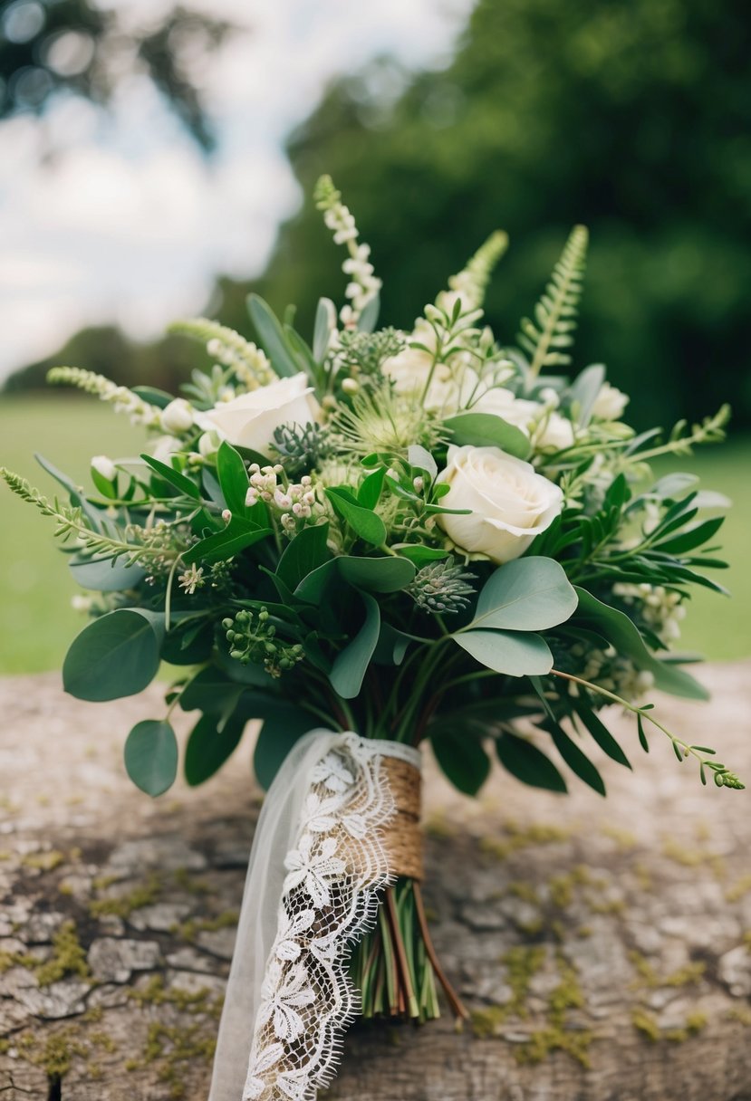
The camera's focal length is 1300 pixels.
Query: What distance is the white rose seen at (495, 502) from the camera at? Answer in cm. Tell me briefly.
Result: Estimated at 63.3 cm.
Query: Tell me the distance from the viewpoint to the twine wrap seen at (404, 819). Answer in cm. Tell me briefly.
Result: It's 69.2 cm away.
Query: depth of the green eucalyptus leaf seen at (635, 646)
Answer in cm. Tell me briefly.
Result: Roughly 66.6 cm.
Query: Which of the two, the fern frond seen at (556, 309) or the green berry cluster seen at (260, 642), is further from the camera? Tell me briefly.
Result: the fern frond
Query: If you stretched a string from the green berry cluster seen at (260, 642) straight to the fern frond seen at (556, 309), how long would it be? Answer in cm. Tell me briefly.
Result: ~28.1 cm
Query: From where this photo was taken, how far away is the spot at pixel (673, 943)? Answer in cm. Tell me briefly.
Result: 80.8 cm, roughly.
